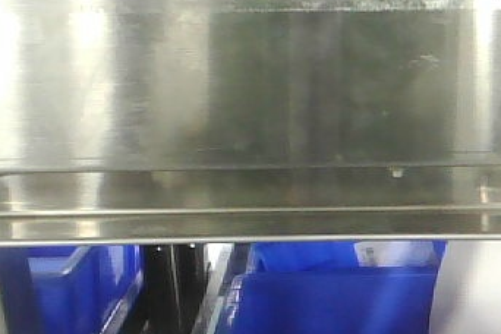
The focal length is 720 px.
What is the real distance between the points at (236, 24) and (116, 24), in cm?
4.4
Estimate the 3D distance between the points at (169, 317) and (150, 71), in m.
1.088
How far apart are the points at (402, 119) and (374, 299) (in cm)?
64.0
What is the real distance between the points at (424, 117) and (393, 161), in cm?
2.0
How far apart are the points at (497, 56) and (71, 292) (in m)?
0.802
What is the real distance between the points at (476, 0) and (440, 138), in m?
0.052
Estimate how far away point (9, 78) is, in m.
0.265
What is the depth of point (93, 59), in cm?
26.4
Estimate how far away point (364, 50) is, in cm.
26.4
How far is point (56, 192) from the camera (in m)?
0.308
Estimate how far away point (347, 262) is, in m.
0.931
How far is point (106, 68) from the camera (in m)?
0.265
